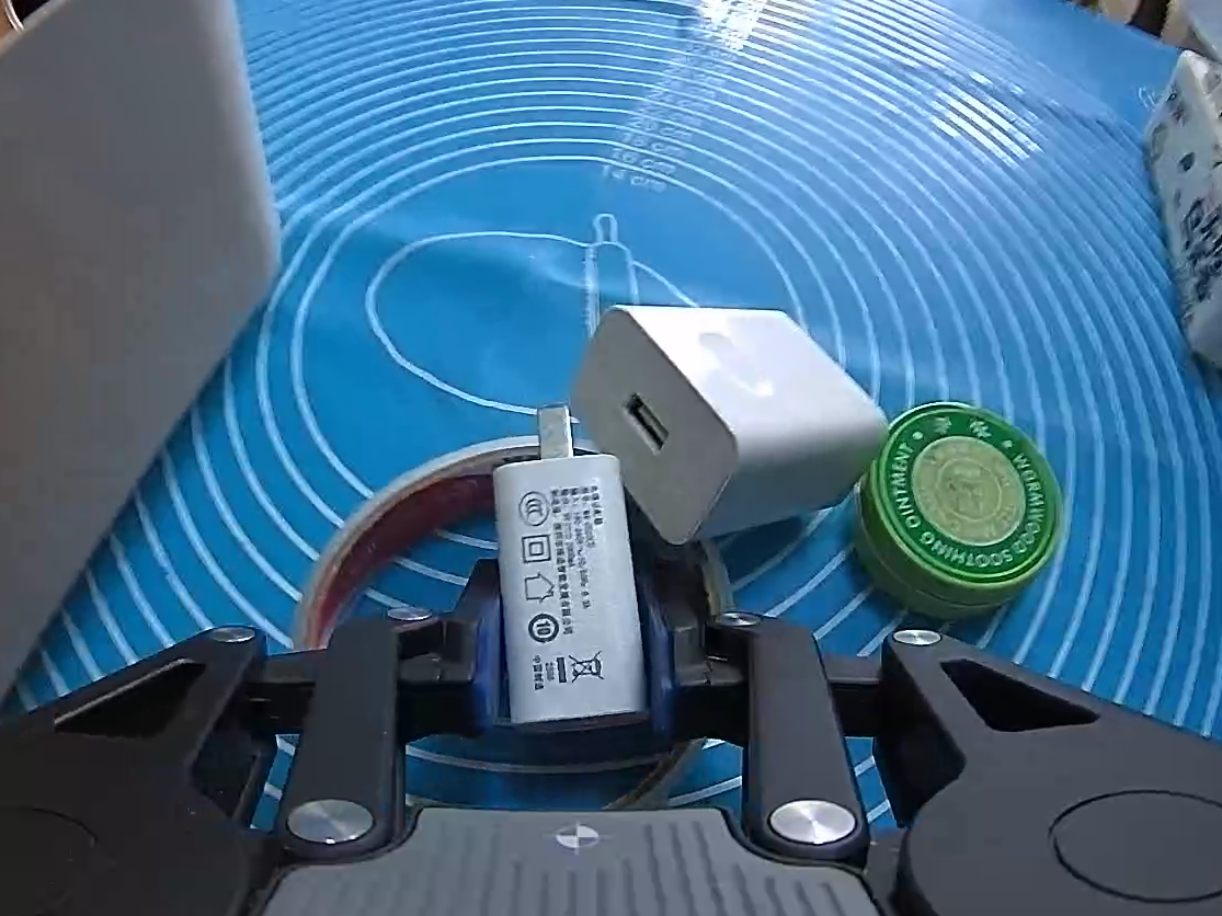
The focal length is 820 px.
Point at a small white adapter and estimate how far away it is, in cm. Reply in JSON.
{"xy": [730, 421], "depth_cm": 13.6}
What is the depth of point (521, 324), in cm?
21.2
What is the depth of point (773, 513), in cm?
15.5
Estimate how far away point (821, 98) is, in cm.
27.9
